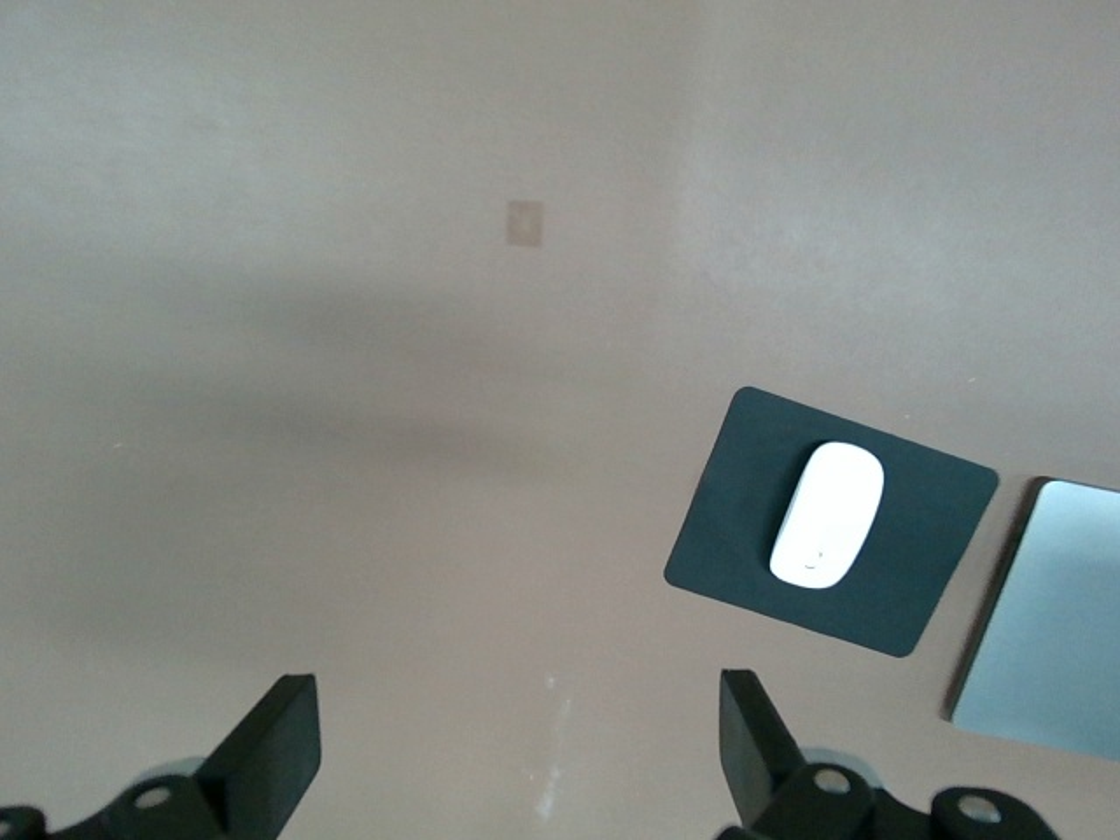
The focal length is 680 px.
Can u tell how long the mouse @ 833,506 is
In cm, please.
11 centimetres

